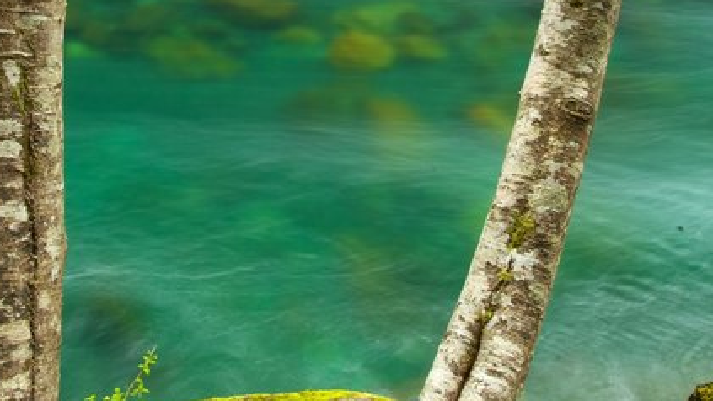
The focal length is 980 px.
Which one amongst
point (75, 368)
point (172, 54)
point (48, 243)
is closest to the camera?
point (48, 243)

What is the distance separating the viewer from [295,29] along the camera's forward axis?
1220 cm

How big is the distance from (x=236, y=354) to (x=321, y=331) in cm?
65

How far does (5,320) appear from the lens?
7.56ft

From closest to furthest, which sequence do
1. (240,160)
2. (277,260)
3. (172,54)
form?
(277,260), (240,160), (172,54)

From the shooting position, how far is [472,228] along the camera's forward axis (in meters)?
8.46

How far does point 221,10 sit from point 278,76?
2.08 m

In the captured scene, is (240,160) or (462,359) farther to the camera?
(240,160)

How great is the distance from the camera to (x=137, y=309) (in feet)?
22.9

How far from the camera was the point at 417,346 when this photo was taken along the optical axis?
22.8 ft

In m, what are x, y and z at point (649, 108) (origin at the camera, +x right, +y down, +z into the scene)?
(3.16, -1.03, 11.23)

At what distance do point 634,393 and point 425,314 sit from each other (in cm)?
147

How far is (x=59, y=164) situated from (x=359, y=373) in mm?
4588

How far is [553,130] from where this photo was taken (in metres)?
2.70

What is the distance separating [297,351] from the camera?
22.3ft

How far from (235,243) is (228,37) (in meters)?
4.56

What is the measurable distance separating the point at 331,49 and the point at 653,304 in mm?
5462

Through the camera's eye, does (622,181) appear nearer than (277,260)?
No

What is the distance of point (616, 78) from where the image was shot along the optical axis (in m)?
11.8

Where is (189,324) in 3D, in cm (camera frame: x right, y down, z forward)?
(-119, 88, 693)

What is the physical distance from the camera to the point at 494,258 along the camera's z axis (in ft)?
9.28

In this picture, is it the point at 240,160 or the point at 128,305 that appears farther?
the point at 240,160

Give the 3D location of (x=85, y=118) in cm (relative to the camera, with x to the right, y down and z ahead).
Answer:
(-278, -83, 972)
